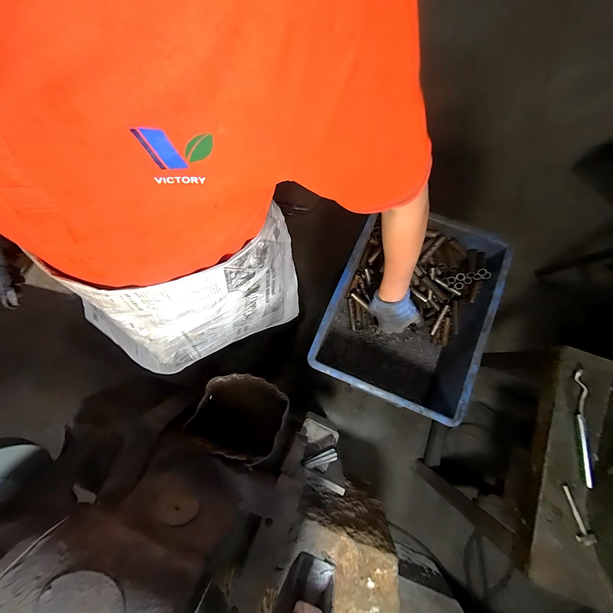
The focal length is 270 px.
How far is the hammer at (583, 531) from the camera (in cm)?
55.7
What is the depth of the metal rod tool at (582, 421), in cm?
59.3
